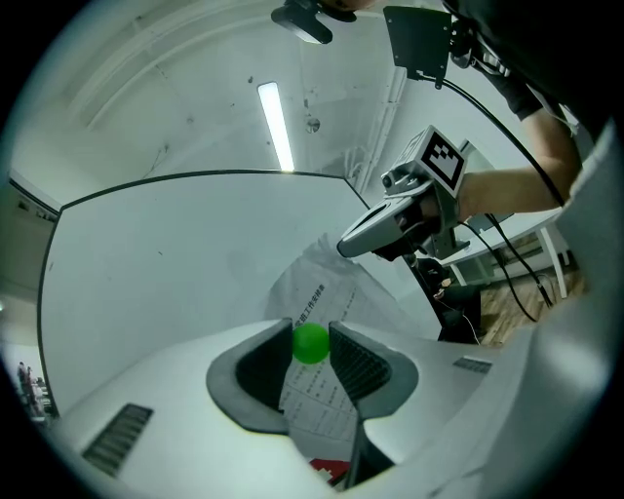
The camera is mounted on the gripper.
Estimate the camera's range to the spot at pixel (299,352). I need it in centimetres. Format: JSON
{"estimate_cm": 10.3}
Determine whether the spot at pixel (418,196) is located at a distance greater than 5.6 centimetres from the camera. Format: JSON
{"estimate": true}
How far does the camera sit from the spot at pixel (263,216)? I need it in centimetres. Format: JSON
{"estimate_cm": 37.7}
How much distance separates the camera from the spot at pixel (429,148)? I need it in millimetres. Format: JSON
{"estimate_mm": 109}
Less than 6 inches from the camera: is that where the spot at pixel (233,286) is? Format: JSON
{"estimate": false}
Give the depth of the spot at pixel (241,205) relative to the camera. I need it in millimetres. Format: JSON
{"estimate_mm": 364}
